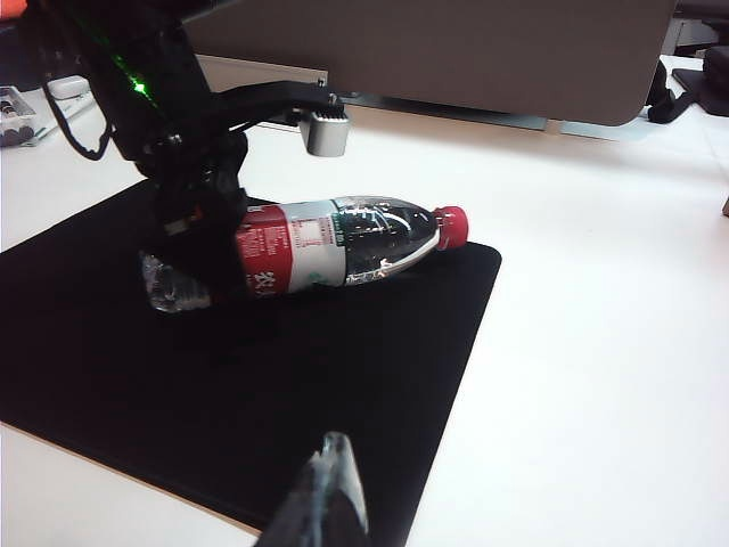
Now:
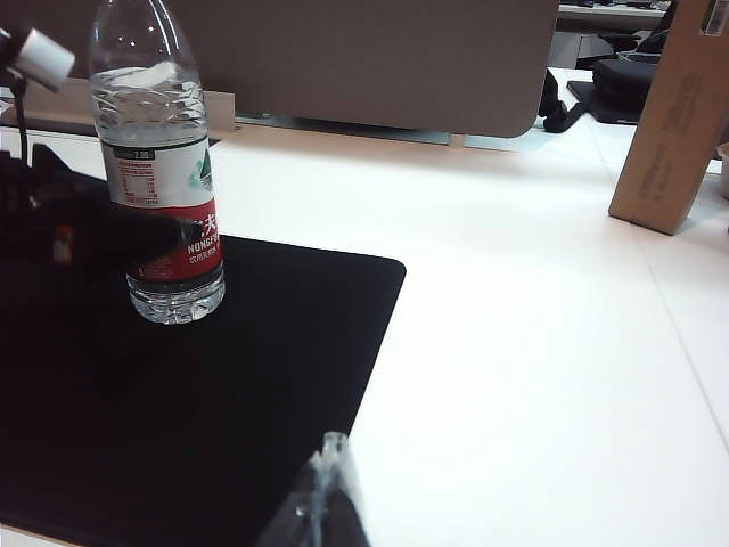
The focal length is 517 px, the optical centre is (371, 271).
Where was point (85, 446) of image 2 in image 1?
[198, 402]
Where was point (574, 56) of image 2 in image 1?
[674, 43]
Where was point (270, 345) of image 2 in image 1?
[367, 323]
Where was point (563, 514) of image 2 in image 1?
[672, 524]
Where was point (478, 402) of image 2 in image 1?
[580, 400]
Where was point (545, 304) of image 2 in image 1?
[651, 305]
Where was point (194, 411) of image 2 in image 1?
[296, 380]
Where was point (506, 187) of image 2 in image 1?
[607, 178]
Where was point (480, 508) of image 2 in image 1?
[583, 508]
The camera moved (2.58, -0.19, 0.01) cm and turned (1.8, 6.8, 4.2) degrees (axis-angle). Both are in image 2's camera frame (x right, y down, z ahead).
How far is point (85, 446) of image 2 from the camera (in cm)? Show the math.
In image 1: (198, 402)
Lens distortion: small
Without the rotation = (198, 402) rotated by (-1.8, -6.8, -4.2) degrees = (136, 442)
Parallax in x = 136 − 85 = 51 px
Pixels from centre = 136 − 371 = -235 px
Depth = (focal length × move right − pixels from centre × move ahead) ÷ parallax = (517 × 2.58 − (-235) × 0.01) ÷ 51 = (1333.86 − (-2.35)) ÷ 51 = 1336.21 ÷ 51 = 26.2 cm
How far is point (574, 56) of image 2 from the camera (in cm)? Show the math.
In image 1: (674, 43)
Lens distortion: small
Without the rotation = (674, 43) rotated by (-1.8, -6.8, -4.2) degrees = (578, 57)
Parallax in x = 578 − 574 = 4 px, too small to triangulate
Depth by eye ≈ 341.1 cm
